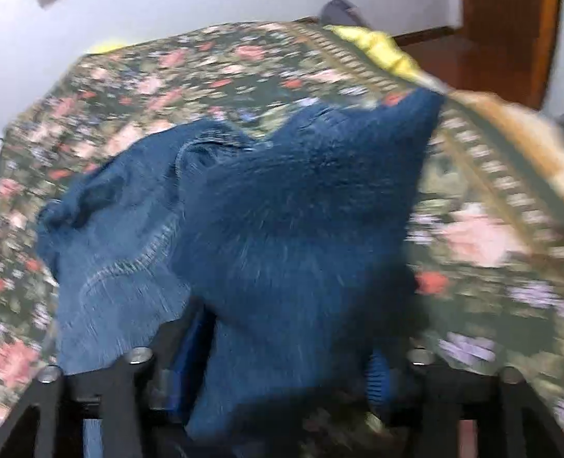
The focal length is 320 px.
the point at 341,102 further from lens than the point at 448,228 Yes
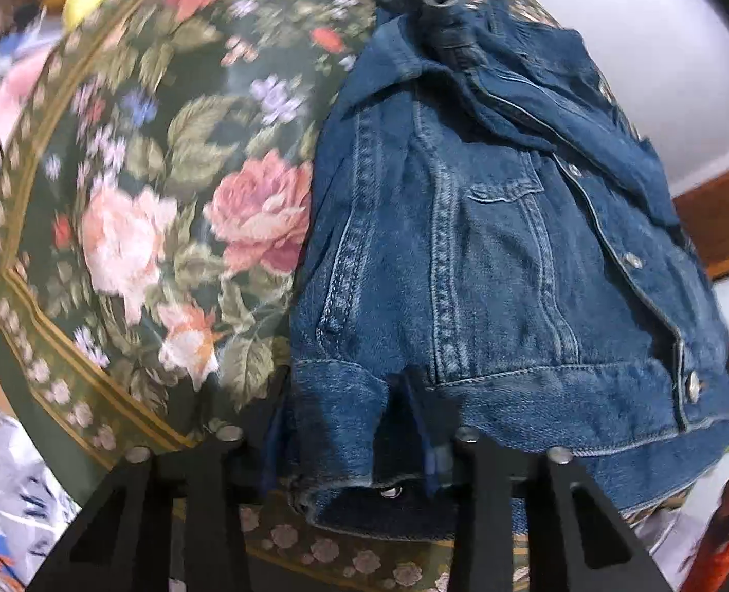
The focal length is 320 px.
the point at 224,47 further from lens than the point at 308,474 Yes
